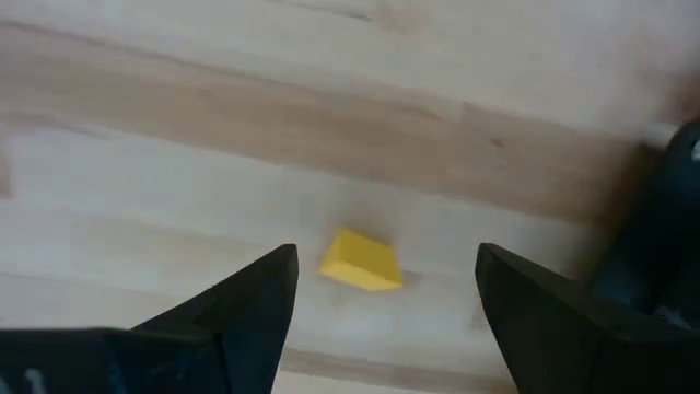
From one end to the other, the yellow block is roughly 39 mm.
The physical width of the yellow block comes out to 23 mm.
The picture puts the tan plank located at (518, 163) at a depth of 171 mm.
